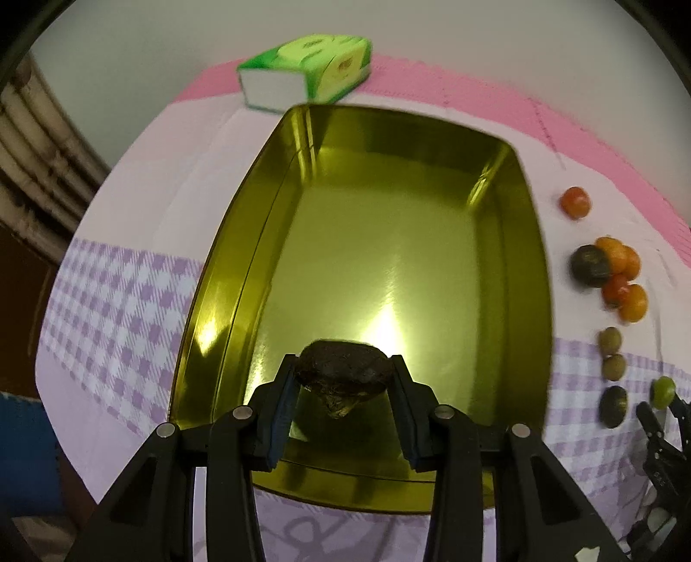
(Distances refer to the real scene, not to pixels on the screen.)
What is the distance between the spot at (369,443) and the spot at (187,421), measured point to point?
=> 9.9 cm.
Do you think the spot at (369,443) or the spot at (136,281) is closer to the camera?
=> The spot at (369,443).
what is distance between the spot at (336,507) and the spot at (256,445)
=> 5.0 cm.
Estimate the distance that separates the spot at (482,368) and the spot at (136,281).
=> 26.4 cm.
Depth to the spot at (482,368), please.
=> 14.6 cm.
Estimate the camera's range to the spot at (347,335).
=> 15.6 cm.
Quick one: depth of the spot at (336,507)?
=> 8.3 cm.
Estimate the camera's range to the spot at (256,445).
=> 6.7 cm.
